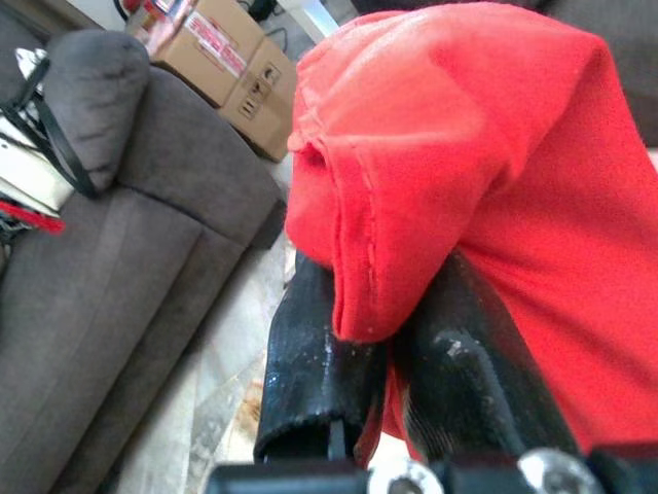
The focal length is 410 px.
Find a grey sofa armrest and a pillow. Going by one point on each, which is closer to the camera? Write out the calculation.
Grey sofa armrest: at (186, 159), depth ~ 86.2 cm
Pillow: at (97, 77), depth ~ 70.1 cm
Comparison: 70.1 < 86.2
Closer to the camera: pillow
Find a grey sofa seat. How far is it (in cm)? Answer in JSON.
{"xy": [106, 301], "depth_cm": 84.1}
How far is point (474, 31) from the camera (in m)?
0.080
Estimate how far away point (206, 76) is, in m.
1.018
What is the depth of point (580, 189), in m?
0.094
